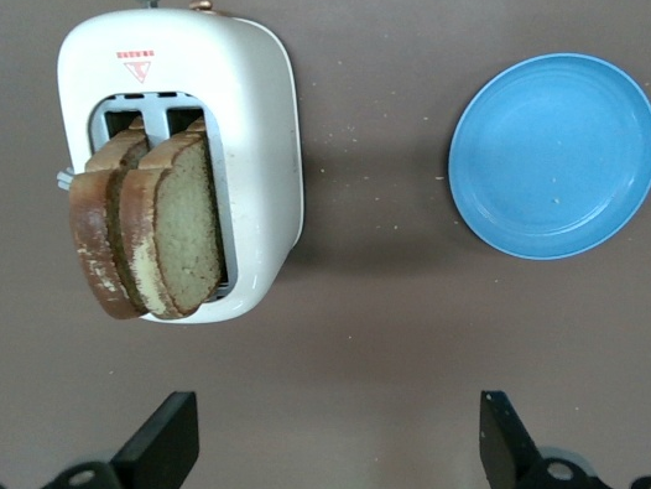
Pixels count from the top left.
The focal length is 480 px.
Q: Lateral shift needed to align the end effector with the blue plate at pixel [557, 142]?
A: right by 192 mm
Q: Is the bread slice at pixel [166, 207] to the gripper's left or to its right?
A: left
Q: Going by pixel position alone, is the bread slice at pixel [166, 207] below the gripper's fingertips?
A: no
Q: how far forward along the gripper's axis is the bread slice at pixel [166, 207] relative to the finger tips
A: 113 mm
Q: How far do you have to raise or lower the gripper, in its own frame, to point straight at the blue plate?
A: up by 110 mm
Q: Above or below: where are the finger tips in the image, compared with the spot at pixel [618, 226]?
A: below
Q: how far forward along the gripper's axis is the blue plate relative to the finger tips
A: 313 mm
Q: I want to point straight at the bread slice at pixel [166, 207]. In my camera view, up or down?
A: up
